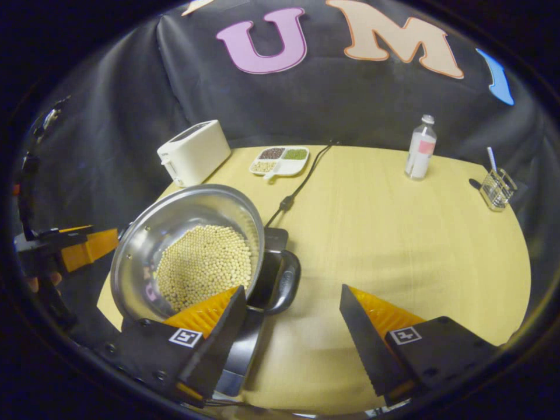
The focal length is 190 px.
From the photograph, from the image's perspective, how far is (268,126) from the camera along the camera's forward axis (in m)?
0.601

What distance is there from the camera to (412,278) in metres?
0.233

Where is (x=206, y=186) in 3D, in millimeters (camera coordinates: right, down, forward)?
(-124, -44, 296)

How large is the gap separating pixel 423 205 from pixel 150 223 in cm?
56.1

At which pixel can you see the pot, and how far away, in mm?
(181,216), 309 mm

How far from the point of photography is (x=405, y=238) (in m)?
0.290

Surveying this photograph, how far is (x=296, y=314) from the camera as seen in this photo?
0.790 ft

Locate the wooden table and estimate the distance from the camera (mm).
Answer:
(385, 234), 310 mm

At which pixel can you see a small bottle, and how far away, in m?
(421, 147), 0.322 m

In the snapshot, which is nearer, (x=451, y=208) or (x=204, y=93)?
(x=451, y=208)

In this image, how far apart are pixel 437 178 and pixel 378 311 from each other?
1.658 feet

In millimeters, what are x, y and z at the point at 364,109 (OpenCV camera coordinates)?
(246, -343, 444)

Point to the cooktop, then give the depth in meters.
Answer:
(275, 240), 0.276 meters

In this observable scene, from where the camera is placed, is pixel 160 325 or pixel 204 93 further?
pixel 204 93

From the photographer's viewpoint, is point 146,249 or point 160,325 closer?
point 160,325

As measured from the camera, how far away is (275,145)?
2.177 feet

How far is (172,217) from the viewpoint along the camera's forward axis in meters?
0.304

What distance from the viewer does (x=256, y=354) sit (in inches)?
7.76

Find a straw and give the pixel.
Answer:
(492, 158)

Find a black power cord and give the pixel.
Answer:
(300, 184)

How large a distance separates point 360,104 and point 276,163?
1.074 feet

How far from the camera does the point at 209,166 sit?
1.757ft

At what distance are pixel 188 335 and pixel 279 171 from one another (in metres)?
0.467
